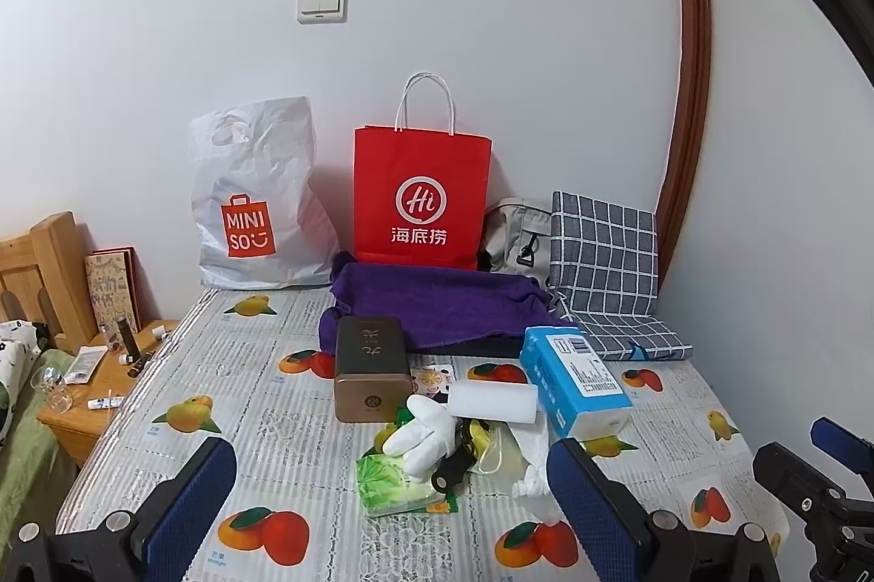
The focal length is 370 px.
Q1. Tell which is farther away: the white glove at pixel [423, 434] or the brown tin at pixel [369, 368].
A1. The brown tin

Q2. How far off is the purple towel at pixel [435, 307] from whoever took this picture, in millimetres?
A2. 612 mm

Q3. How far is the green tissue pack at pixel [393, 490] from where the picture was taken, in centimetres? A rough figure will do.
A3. 31 cm

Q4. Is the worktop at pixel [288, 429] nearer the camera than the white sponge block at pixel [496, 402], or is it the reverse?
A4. The white sponge block

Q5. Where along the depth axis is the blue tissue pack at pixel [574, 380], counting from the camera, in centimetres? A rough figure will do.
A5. 39 cm

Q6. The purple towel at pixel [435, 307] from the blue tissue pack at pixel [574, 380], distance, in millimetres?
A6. 278 mm

